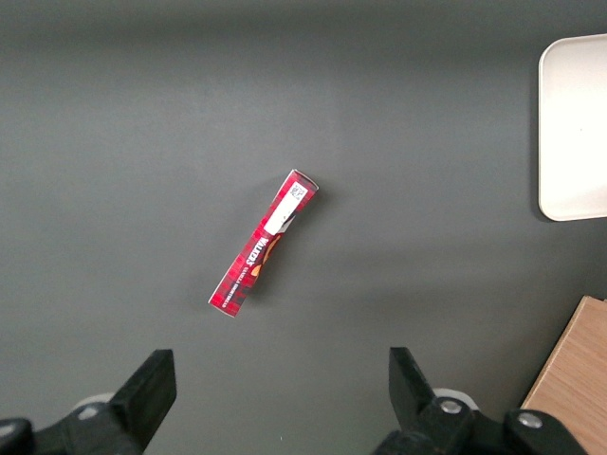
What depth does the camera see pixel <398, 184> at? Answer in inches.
21.7in
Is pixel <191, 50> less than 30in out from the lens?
yep
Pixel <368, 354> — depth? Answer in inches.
23.7in
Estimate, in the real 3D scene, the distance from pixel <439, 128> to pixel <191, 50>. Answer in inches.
14.7in
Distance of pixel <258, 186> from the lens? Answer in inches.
21.7in
